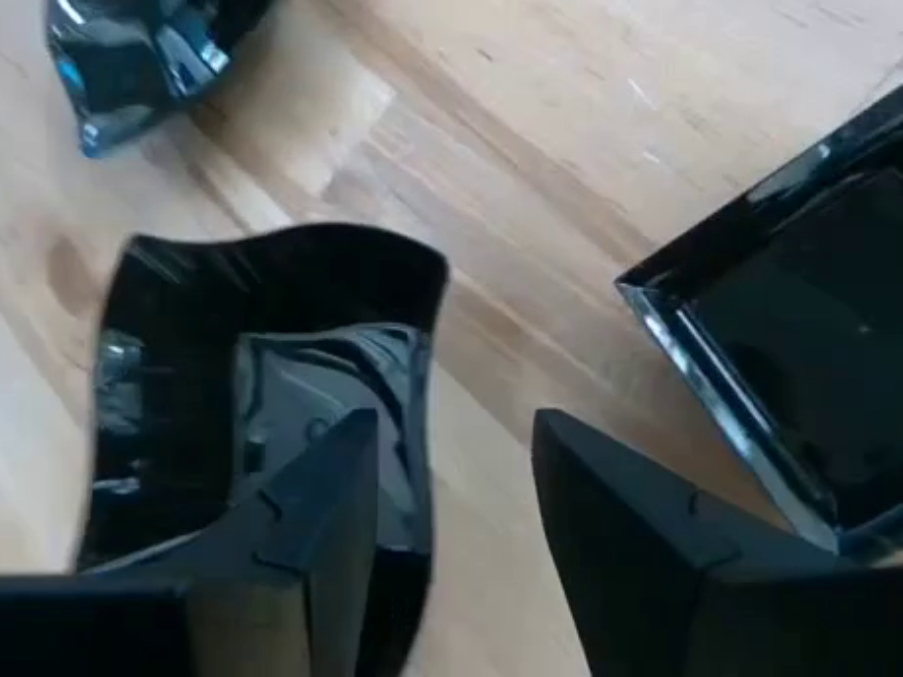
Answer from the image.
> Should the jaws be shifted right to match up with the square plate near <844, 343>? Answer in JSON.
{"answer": true}
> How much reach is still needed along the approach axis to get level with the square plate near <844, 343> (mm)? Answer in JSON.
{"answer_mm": 7}
